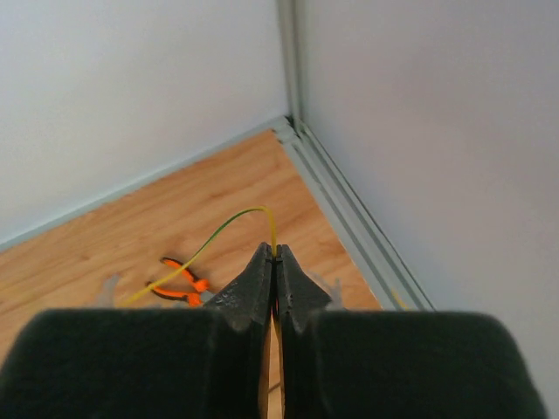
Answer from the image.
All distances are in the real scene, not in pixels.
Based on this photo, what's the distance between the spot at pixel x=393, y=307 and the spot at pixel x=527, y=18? 0.400 m.
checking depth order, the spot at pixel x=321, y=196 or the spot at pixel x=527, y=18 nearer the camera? The spot at pixel x=527, y=18.
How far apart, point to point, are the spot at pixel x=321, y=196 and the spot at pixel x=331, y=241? 0.086 m.
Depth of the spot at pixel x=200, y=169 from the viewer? 0.638 m.
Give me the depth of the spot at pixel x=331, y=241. 0.544 m.
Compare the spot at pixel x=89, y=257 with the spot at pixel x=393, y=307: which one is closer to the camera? The spot at pixel x=393, y=307.
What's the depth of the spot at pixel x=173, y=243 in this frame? 0.575 m.
